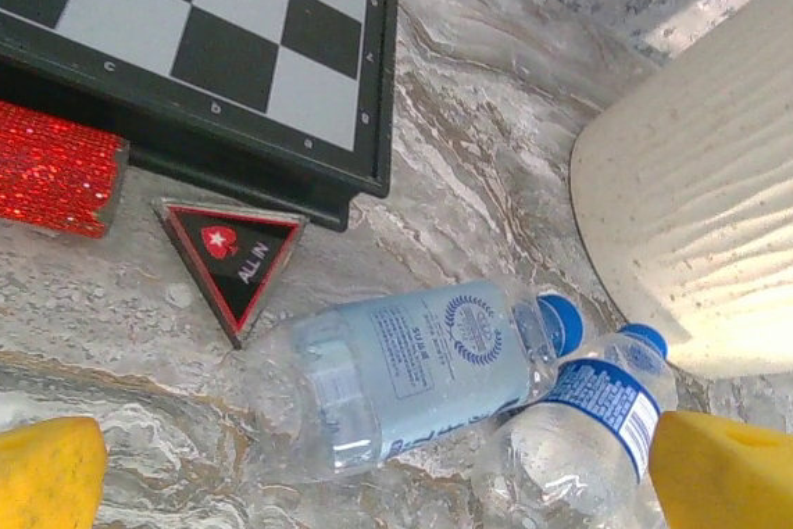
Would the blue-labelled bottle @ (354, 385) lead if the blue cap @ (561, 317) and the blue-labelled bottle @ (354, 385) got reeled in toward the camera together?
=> yes
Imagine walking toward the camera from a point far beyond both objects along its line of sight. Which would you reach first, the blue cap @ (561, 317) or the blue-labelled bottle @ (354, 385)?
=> the blue cap
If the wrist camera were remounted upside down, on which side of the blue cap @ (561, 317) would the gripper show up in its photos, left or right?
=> right
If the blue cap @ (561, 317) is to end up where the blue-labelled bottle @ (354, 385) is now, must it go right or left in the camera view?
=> left
